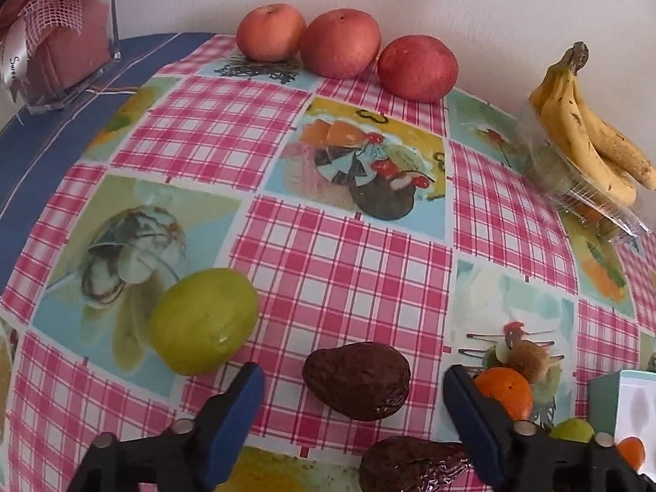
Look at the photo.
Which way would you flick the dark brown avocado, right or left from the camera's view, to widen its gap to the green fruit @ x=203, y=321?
right
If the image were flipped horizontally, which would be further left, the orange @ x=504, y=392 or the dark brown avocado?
the orange
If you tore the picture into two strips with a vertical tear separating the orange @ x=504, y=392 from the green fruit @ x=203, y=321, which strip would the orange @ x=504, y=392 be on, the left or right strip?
right
